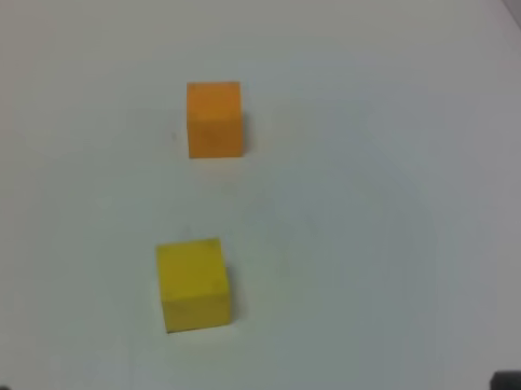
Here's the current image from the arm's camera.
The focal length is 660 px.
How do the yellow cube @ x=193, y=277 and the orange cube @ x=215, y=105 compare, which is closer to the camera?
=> yellow cube
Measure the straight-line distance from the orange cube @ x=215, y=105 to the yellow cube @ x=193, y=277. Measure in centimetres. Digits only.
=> 15.2
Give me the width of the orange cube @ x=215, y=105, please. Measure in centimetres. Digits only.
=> 3.9
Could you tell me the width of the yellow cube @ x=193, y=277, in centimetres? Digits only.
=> 4.0
